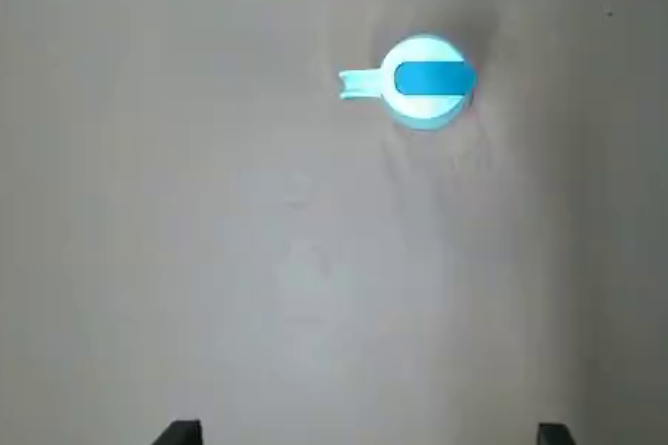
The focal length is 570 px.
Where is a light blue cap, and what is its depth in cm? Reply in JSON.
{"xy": [425, 82], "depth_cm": 38.3}
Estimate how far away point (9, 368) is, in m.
0.655
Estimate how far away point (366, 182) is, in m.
0.591
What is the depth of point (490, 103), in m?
0.569
